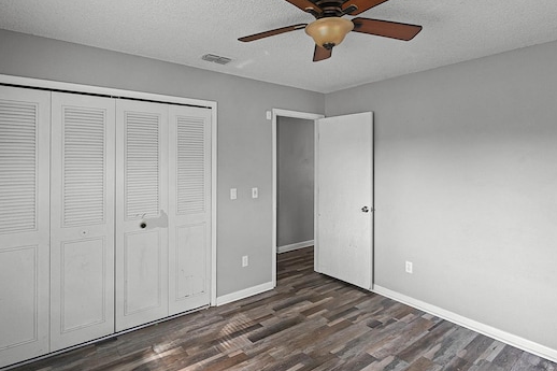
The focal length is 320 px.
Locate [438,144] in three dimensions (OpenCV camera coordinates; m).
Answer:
(1.60, -0.41, 3.27)

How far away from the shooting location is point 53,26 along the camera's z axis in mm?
2245

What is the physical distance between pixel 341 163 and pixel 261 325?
209cm

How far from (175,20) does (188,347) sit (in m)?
2.54

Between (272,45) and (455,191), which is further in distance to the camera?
(455,191)

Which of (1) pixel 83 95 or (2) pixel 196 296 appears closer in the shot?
(1) pixel 83 95

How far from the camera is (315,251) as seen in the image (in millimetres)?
4509

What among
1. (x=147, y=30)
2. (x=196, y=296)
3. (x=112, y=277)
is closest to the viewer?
(x=147, y=30)

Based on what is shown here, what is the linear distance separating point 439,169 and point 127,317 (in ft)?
10.7

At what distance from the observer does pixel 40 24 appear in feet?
7.23

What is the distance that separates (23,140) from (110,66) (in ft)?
2.98

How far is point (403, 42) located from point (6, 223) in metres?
3.33

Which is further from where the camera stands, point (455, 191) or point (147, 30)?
point (455, 191)

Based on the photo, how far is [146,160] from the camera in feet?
9.64

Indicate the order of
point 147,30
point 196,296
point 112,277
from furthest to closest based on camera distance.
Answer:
point 196,296 → point 112,277 → point 147,30

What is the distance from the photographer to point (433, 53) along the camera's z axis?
286cm

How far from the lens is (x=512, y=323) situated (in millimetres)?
2848

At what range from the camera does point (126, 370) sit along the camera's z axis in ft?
7.86

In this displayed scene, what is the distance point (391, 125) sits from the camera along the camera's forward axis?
3.66 metres

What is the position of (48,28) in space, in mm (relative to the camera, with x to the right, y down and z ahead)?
(-1674, -1146, 2275)

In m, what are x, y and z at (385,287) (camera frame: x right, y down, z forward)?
(1.22, 1.17, 3.78)

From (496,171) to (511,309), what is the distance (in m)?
1.18

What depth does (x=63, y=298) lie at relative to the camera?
8.44ft
